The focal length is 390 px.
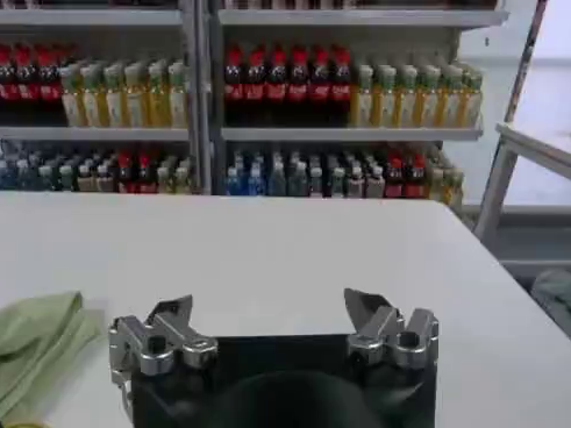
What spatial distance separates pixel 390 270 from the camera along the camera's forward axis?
19.03 inches

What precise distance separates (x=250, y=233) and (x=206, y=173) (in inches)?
31.16

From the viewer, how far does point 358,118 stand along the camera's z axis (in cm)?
133.5

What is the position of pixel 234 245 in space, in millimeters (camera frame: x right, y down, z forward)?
(-69, 43, 517)

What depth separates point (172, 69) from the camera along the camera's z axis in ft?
4.159

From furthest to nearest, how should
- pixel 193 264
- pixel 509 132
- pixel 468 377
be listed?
pixel 509 132 → pixel 193 264 → pixel 468 377

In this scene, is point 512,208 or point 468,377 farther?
point 512,208

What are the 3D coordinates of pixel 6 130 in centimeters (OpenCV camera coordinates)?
(-96.3, -28.7, 126.6)

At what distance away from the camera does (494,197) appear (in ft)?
4.134

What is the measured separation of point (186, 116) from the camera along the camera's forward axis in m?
1.303

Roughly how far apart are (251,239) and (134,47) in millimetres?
1275

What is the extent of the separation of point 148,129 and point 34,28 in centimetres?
65.9

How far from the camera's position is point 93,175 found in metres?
1.394

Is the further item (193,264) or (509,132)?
(509,132)

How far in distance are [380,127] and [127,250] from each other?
1066 millimetres

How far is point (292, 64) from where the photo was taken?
50.99 inches

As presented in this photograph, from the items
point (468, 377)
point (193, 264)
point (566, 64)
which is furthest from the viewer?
point (566, 64)

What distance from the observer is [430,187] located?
142.3 centimetres

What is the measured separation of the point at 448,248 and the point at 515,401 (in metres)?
0.247

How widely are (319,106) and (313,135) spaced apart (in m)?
0.103

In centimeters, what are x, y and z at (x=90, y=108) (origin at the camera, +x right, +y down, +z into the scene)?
(-66.9, -36.0, 128.0)

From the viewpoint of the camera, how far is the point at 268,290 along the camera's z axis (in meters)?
0.434

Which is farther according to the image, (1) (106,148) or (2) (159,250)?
(1) (106,148)
